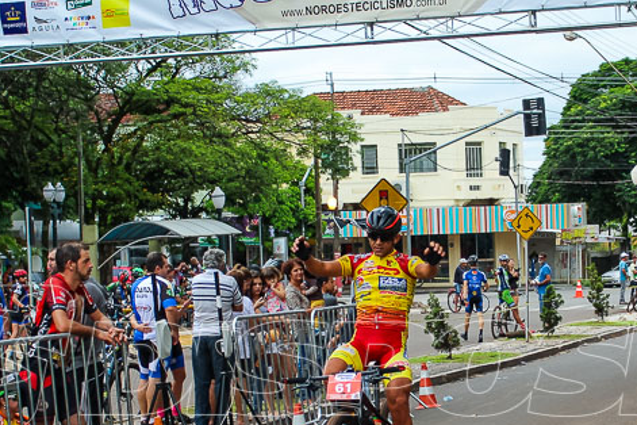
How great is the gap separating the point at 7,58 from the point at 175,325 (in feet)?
15.8

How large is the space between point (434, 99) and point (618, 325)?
142 ft

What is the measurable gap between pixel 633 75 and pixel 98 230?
40513mm

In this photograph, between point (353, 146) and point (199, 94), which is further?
point (353, 146)

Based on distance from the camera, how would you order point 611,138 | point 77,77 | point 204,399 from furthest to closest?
point 611,138, point 77,77, point 204,399

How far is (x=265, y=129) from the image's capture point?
41311 mm

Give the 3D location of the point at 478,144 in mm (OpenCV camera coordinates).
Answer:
(9239, -3957, 68485)

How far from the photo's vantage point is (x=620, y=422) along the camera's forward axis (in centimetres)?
1268

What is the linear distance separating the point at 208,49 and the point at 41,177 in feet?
81.0

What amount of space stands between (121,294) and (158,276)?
1629 centimetres

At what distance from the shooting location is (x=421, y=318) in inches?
1519

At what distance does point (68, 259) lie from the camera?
8.80 meters

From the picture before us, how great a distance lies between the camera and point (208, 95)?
38.4 metres

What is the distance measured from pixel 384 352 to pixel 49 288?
2471mm

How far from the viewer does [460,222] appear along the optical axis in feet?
222

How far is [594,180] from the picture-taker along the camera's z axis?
67927mm

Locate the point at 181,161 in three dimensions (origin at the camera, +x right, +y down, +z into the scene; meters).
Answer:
(-4.34, -1.59, 38.74)

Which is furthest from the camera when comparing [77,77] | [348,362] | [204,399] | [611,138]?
[611,138]

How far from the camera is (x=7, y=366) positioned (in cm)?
817

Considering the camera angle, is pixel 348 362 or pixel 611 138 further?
pixel 611 138

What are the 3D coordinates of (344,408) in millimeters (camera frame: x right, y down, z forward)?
(157, 1213, 7303)

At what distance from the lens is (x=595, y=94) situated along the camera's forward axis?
6876cm

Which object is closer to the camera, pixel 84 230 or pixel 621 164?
pixel 84 230
